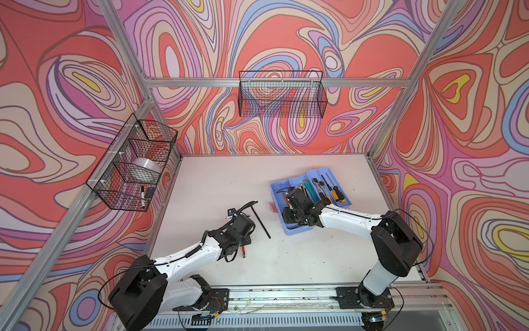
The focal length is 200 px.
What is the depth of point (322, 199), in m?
0.891
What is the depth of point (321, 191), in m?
0.935
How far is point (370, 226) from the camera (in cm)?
49.6
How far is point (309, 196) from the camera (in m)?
0.953
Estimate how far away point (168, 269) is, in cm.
44.9
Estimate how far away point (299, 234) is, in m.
0.921
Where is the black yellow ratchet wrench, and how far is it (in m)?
(322, 184), 0.949 m
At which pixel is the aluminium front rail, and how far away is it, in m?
(240, 299), 0.761 m
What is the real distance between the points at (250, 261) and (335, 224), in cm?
42.0
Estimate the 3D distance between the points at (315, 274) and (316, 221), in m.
0.307
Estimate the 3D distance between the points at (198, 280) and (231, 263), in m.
0.195
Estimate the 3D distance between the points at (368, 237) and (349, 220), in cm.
6.1
